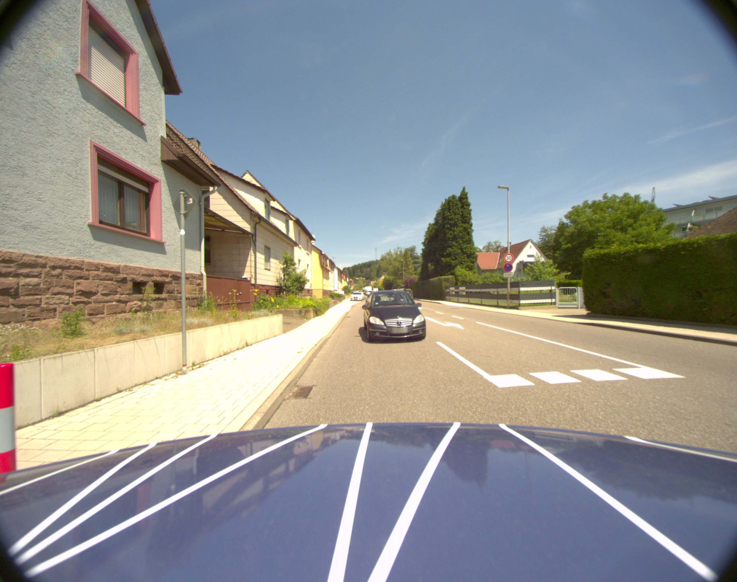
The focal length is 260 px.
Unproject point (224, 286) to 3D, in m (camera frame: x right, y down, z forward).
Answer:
(-5.93, -0.30, 10.57)

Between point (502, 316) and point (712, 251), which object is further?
point (502, 316)

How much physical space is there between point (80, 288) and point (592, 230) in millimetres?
55608

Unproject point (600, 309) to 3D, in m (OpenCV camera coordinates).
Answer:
(9.54, 0.63, 10.72)

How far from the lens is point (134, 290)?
255 inches

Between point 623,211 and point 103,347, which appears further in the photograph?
point 623,211

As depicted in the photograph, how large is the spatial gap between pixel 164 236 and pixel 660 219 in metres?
60.6

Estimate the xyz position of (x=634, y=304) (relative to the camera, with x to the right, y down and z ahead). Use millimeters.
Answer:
(9746, 383, 9535)

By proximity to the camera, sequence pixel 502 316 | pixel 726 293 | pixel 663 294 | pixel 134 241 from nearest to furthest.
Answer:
pixel 134 241, pixel 726 293, pixel 663 294, pixel 502 316

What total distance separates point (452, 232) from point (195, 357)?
3233 centimetres

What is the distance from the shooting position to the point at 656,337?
23.8ft

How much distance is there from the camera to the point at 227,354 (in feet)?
19.5

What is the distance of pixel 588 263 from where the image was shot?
36.6ft

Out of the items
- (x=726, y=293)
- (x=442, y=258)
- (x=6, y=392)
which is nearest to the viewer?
(x=6, y=392)

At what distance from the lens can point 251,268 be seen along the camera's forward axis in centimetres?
1299

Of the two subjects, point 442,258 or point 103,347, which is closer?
point 103,347

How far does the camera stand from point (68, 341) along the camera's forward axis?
3.77 m

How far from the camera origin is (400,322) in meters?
8.14

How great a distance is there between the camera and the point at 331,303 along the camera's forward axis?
74.9 ft

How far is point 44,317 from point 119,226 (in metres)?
2.68

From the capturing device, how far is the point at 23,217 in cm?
422

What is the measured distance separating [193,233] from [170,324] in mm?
3548

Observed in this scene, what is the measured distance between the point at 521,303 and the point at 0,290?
64.0ft
